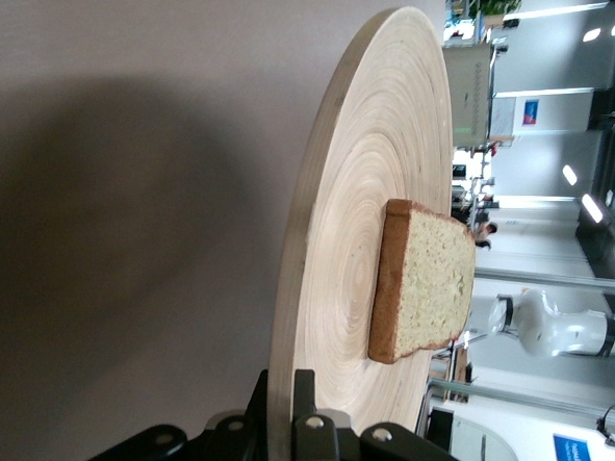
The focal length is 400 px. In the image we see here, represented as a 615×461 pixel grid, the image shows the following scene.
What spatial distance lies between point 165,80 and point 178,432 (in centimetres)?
19.2

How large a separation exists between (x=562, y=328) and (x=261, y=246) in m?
0.965

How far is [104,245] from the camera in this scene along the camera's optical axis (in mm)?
199

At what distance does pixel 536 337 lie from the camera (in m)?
0.992

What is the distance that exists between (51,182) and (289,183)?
23.4 cm

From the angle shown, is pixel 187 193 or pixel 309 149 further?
pixel 187 193

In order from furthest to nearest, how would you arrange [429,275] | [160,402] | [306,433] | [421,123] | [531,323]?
[531,323], [429,275], [421,123], [160,402], [306,433]

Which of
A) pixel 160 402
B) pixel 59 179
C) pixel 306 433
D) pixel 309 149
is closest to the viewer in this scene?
pixel 306 433

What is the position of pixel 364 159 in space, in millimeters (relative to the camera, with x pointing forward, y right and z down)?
(226, 32, -39)

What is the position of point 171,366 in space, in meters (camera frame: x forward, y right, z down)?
(0.246, -0.084, 0.084)

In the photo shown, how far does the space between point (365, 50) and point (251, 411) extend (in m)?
0.137

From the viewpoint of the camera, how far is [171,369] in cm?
24.6

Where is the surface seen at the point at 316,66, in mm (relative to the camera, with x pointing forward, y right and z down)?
(432, 10, -175)

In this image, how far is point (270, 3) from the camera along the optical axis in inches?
13.22

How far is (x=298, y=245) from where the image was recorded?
0.124m

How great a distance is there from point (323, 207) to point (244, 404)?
21.5 cm

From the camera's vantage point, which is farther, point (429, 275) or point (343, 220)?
point (429, 275)

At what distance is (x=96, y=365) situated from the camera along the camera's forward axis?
196 mm

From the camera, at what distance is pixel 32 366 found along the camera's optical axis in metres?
0.168

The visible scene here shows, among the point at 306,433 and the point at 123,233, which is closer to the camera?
the point at 306,433

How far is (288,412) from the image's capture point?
122mm

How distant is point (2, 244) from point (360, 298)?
0.184 m

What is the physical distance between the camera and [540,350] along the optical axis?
97.7 cm
